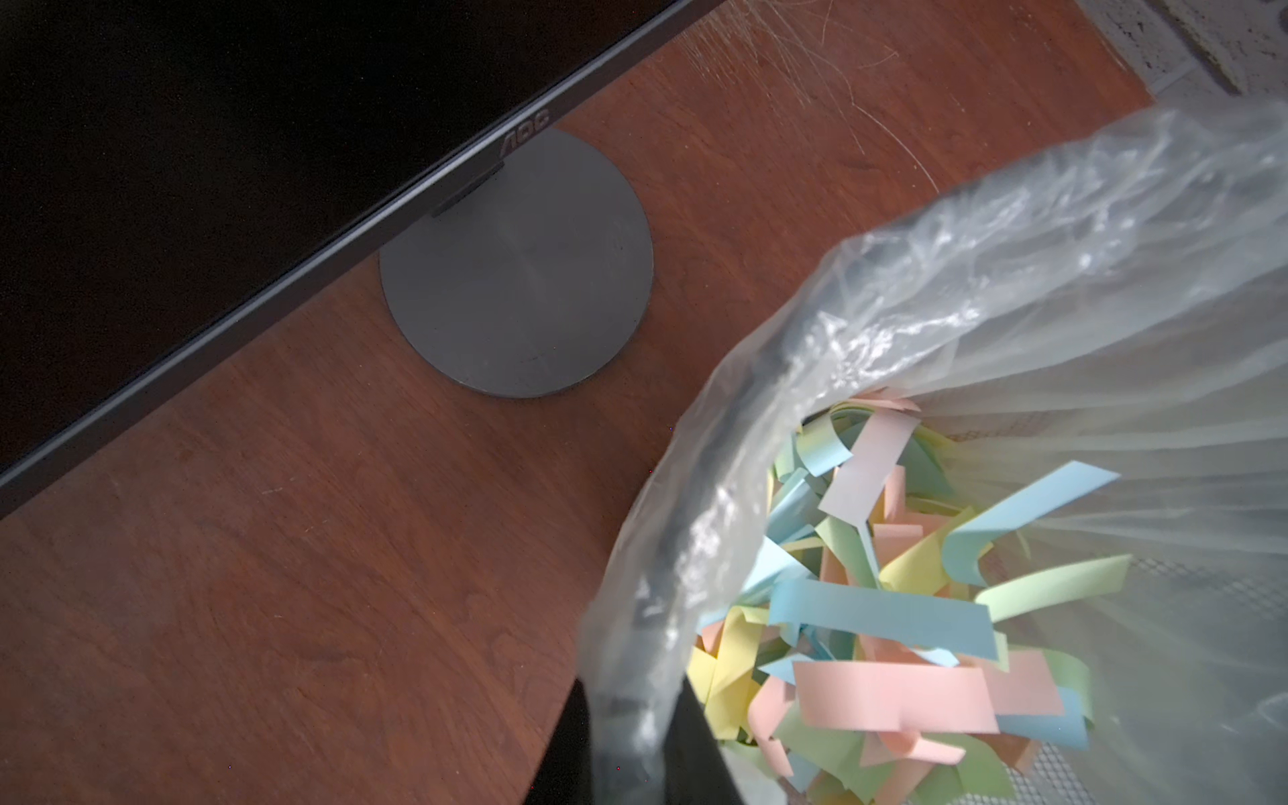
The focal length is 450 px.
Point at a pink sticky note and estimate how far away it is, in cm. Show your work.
Position in the image: (879, 697)
Edges: (796, 694), (990, 700)
Size in pixels = sqrt((990 - 796)^2 + (700 - 694)^2) = 194 px
True size: about 6.7 cm
Depth = focal length * true size / size in pixels = 450 * 6.7 / 194 = 15.5 cm
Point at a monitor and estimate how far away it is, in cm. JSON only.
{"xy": [230, 143], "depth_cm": 12.0}
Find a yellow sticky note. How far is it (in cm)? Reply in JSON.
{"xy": [914, 571], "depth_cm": 18.6}
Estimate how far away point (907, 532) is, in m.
0.196
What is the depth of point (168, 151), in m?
0.116
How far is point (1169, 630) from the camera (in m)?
0.154
